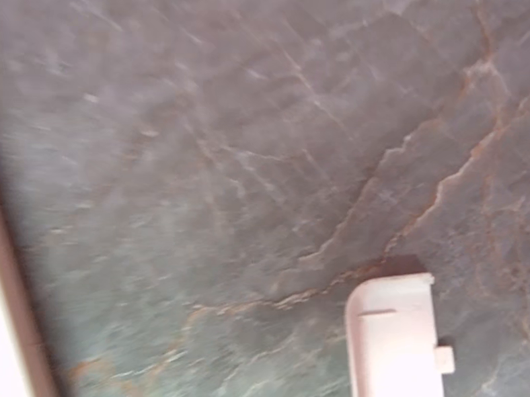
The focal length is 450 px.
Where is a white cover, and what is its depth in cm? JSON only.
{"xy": [398, 364], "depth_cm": 15.4}
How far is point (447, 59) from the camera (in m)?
0.170
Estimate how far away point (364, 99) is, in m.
0.172
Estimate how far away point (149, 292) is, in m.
0.171
